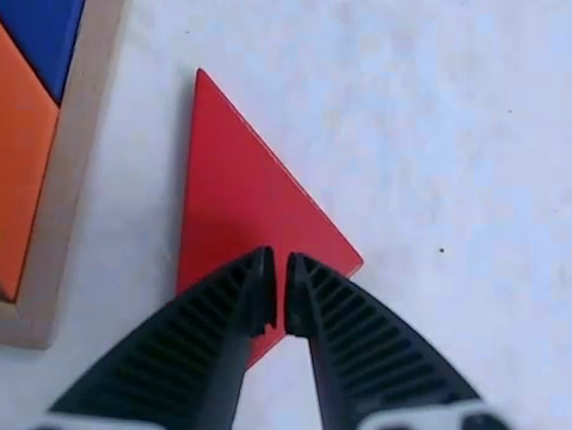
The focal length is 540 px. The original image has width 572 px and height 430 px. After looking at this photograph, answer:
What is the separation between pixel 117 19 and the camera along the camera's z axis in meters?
0.140

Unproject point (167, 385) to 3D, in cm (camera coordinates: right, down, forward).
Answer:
(-1.9, 2.7, 8.9)

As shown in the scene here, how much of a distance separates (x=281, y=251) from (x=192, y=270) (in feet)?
0.077

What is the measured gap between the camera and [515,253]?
6.19 inches

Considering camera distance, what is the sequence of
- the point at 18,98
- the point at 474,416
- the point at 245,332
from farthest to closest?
the point at 18,98 > the point at 245,332 > the point at 474,416

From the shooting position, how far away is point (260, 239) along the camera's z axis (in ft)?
0.473

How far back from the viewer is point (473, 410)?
78 millimetres

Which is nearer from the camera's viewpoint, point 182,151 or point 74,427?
point 74,427

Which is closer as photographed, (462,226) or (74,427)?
(74,427)

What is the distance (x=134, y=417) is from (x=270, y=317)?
0.048m

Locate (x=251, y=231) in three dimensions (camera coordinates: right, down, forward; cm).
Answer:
(-0.9, 0.4, 14.4)

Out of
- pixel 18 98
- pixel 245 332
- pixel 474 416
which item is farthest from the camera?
pixel 18 98

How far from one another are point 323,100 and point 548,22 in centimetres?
7.5

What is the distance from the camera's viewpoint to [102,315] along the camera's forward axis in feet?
0.481

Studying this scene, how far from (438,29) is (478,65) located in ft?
0.053

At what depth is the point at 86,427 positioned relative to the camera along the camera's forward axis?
0.078 meters

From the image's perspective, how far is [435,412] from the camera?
0.078 meters

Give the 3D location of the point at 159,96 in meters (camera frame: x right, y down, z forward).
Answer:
(-0.035, -0.033, 0.148)

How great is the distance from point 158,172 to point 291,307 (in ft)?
0.182

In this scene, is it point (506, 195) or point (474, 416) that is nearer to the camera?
point (474, 416)

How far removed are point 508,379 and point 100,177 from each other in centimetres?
12.8

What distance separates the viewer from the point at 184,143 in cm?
14.9

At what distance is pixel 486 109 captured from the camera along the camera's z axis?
15.7 cm
